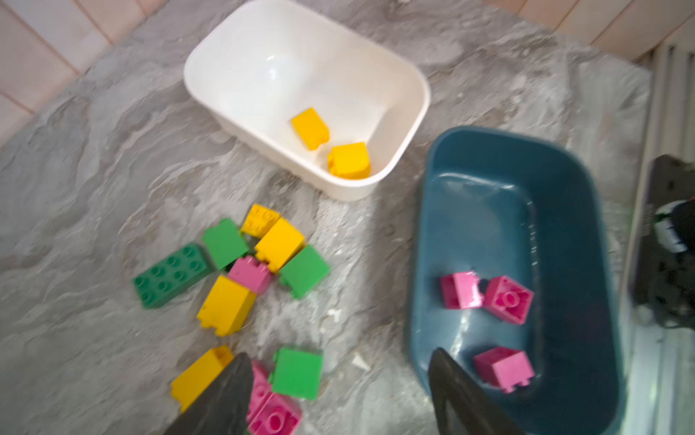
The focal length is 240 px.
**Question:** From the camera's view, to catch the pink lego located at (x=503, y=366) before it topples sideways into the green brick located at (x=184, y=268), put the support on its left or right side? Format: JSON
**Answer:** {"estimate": "left"}

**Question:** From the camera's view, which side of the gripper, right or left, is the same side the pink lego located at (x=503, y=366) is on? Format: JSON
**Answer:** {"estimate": "right"}

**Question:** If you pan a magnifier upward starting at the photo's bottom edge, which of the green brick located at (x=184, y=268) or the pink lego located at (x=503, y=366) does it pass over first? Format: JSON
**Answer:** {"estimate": "the pink lego"}

